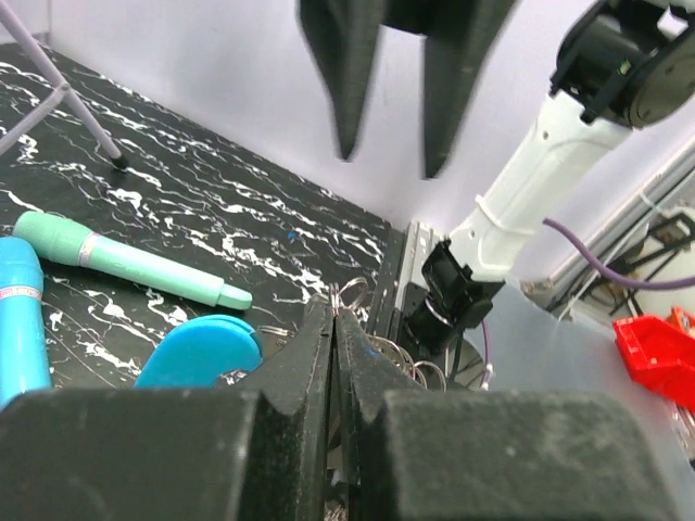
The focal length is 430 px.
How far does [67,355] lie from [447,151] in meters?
0.369

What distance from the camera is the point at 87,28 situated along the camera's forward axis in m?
0.737

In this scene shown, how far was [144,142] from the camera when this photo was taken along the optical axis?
64.2 cm

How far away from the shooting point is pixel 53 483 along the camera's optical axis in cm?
2.9

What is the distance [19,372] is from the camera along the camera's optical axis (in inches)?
12.26

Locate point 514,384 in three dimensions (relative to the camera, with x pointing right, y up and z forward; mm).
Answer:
(244, -169, 591)

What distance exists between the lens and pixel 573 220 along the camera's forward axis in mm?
744

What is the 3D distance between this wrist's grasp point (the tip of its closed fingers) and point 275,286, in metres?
0.394

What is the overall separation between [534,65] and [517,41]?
1.73 inches

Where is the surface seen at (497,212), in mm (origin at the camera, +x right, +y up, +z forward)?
(159, 52, 427)

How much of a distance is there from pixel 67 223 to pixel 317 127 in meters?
0.437

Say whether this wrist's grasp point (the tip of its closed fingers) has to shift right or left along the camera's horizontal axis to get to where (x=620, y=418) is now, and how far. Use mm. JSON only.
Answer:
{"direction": "right", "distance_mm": 24}

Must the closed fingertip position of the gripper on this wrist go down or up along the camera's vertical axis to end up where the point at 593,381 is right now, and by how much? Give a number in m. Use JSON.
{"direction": "down", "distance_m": 0.171}

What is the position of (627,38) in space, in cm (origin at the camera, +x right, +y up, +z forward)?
(21.8, 17.1, 31.9)

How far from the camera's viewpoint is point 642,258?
151.7cm

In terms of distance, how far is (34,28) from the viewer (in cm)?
73.1

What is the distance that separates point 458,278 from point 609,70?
9.25 inches

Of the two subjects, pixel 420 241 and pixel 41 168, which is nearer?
pixel 41 168

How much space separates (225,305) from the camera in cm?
46.5

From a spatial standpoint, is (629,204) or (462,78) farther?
(629,204)

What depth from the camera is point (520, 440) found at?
31mm

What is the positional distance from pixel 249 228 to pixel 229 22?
0.348 m

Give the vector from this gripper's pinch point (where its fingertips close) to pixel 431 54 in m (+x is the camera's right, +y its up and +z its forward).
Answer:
(0.039, 0.102, 0.020)

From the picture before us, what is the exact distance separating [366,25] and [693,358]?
887 mm

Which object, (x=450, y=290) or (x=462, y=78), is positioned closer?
(x=462, y=78)

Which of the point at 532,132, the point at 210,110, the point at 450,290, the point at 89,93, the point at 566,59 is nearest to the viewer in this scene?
the point at 566,59

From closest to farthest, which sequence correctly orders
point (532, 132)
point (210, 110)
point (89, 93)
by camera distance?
point (532, 132), point (89, 93), point (210, 110)
